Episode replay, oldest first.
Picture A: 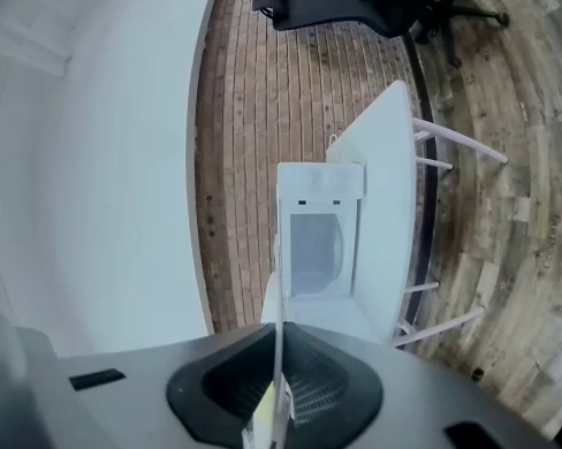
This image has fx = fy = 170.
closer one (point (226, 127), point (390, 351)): Point (390, 351)
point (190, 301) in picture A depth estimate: 82.0 cm
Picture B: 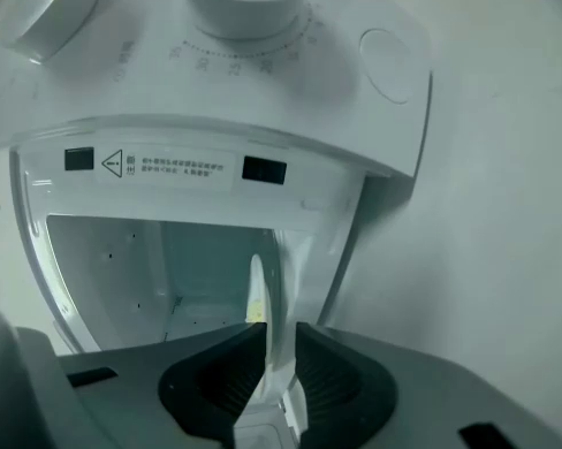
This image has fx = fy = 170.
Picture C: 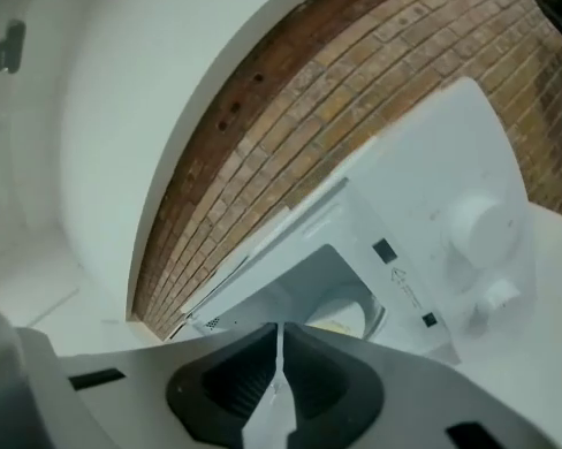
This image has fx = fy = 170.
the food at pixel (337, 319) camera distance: 30.1 cm
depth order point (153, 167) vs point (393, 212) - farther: Point (153, 167)
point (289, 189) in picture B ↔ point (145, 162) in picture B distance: 7.6 cm
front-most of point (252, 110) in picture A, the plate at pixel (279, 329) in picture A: The plate at pixel (279, 329) in picture A
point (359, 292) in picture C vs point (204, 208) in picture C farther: Point (204, 208) in picture C
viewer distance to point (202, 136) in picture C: 57.8 cm
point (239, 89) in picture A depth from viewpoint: 82.1 cm
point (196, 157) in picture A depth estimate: 86.1 cm
